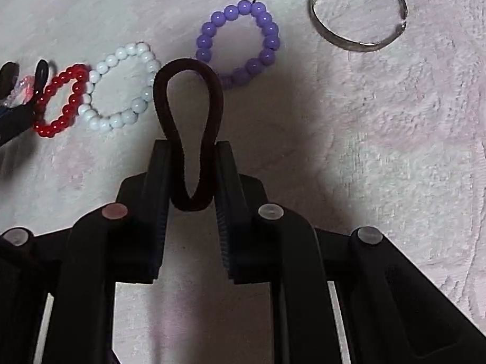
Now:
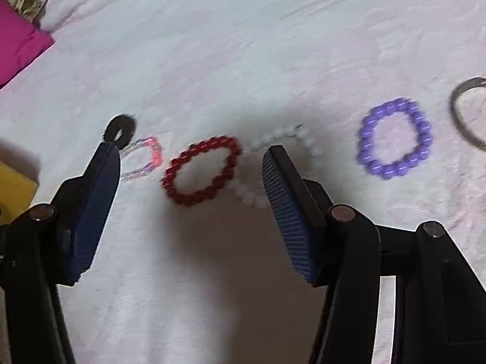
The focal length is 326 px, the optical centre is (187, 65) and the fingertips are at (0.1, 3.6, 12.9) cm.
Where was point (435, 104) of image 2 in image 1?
[288, 3]
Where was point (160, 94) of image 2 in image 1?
[34, 37]
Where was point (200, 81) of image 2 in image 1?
[63, 17]
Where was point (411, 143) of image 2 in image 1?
[254, 48]
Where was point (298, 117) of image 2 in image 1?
[141, 35]
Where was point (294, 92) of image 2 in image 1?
[139, 11]
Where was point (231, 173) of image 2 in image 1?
[81, 99]
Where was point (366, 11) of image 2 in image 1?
out of view
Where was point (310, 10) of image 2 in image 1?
out of view
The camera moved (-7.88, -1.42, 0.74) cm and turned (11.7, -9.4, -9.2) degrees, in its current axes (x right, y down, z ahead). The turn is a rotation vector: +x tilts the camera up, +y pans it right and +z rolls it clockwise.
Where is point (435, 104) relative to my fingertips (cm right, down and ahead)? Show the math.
Same point in image 1: (288, 3)
Lens distortion: too large to triangulate
Estimated depth ≈ 18.0 cm
Right of the camera ≈ 17.5 cm
Down from the camera ≈ 2.8 cm
From the fingertips = (right, down, depth) - fingertips = (17.5, 2.8, 18.0) - (0.1, 3.6, 12.9) = (17.4, -0.8, 5.1) cm
If I closed now, would that point be between the fingertips? no
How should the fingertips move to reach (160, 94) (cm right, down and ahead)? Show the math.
Same point in image 1: (34, 37)
Lens distortion: too large to triangulate
Estimated depth ≈ 33.4 cm
Right of the camera = (x - centre x) * depth / focal length = (160 - 187) * 33.4 / 326 = -2.8 cm
Down from the camera = (y - centre y) * depth / focal length = (94 - 65) * 33.4 / 326 = 3.0 cm
From the fingertips = (right, down, depth) - fingertips = (-2.8, 3.0, 33.4) - (0.1, 3.6, 12.9) = (-2.9, -0.6, 20.5) cm
If I closed now, would that point be between the fingertips? no
